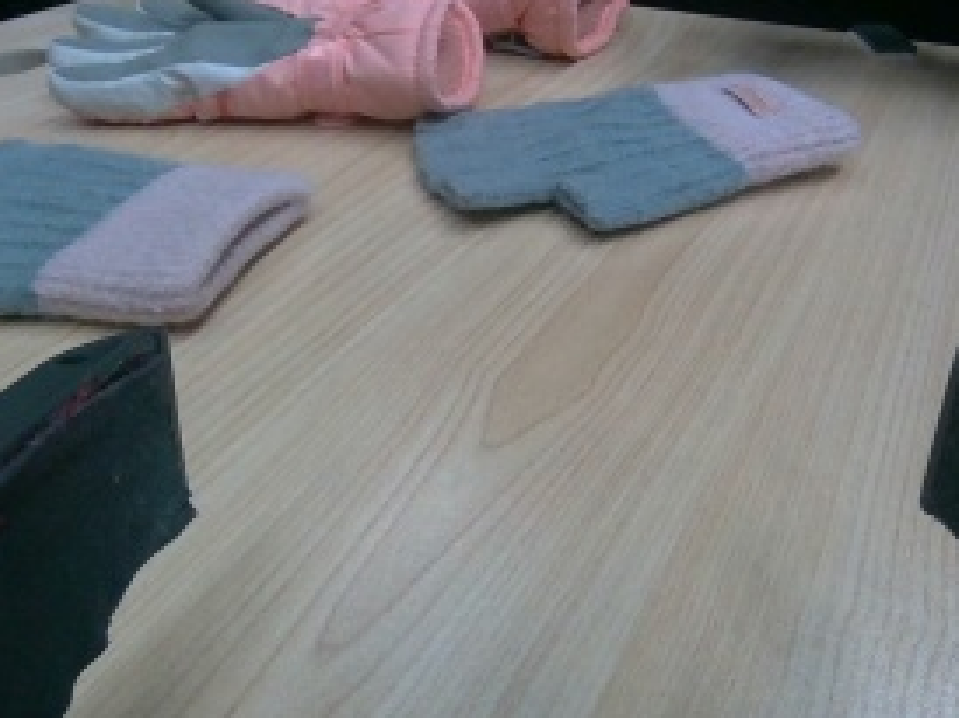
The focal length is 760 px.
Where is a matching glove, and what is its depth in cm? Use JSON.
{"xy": [638, 152], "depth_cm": 28.1}
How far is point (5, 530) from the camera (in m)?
0.063
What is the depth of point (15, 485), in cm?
6.4
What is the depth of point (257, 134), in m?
0.330
